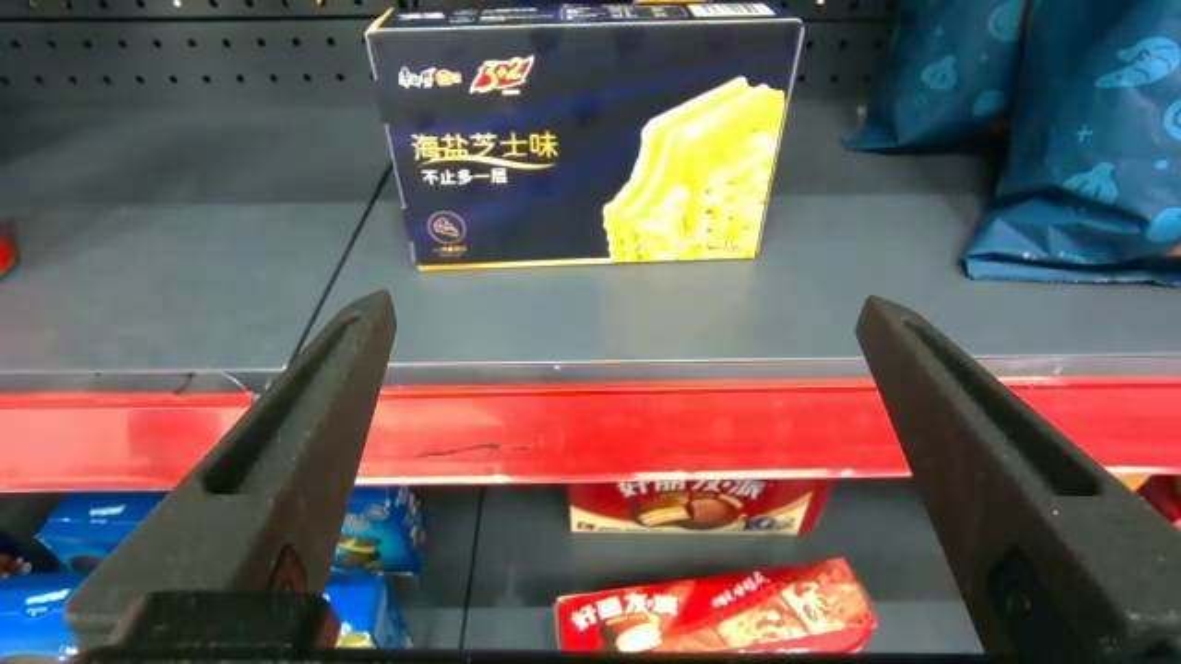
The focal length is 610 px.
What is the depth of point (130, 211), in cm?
32.1
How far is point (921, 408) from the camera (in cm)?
10.2
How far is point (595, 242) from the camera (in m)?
0.27
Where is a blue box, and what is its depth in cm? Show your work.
Location: (582, 139)
Edge pixels: (388, 140), (782, 127)
Apparent size = √((782 − 388)² + (140 − 127)²) = 394 px
Actual size ≈ 15.7 cm
Distance from the camera = focal length × actual size / apparent size = 610 × 15.7 / 394 = 24.3 cm
